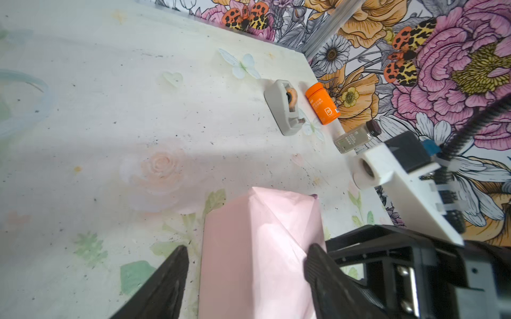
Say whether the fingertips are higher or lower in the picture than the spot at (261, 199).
lower
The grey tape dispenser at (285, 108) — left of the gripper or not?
no
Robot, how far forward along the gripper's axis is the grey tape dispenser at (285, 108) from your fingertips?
34.5 centimetres
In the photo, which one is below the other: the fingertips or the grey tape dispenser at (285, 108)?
the fingertips
